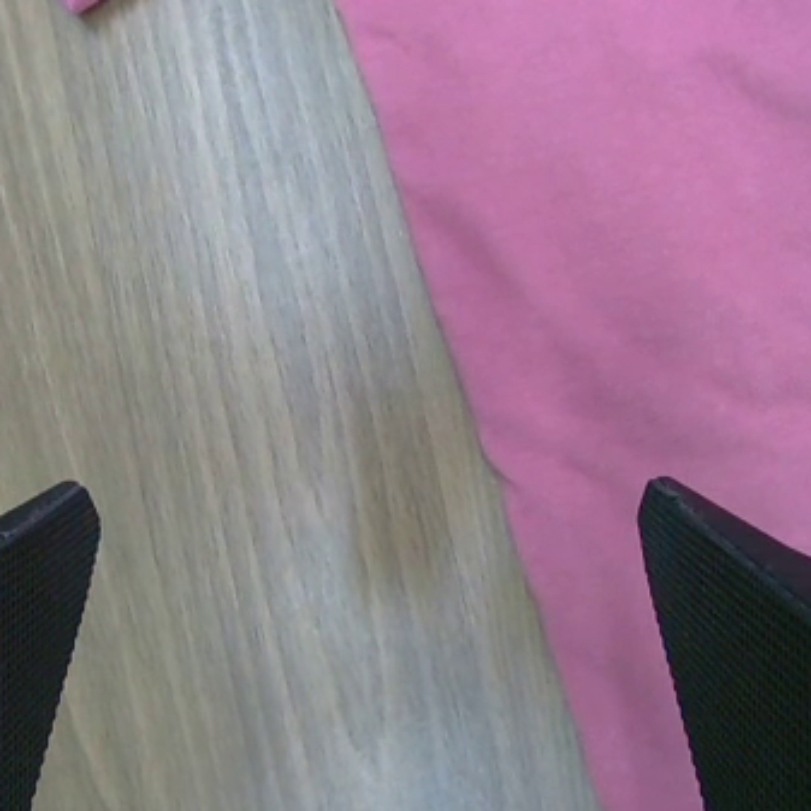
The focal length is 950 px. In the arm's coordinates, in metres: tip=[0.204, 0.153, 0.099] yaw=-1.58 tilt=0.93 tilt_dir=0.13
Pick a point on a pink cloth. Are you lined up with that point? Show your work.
Pink cloth: pixel (764, 90)
Where the gripper would land if it went straight down: (436, 474)
Offset right in the image ≈ 0.080 m
Offset up in the image ≈ 0.090 m
Image right, in the arm's axes = (cos(yaw), sin(yaw)) = (cos(-1.58), sin(-1.58)) = (-0.009, -1.000)
Image up, in the arm's axes = (-sin(yaw), cos(yaw)) = (1.000, -0.009)
Move = offset right × image right + offset up × image up = 0.080 × (-0.009, -1.000) + 0.090 × (1.000, -0.009) = (0.089, -0.081) m
Target = tip + move = (0.204, 0.153) + (0.089, -0.081) = (0.293, 0.072) m
Distance to move = √(0.089² + (-0.081)²) = 0.120 m
Lined up (within 0.02 m)? 0.120 ≥ 0.02, so no
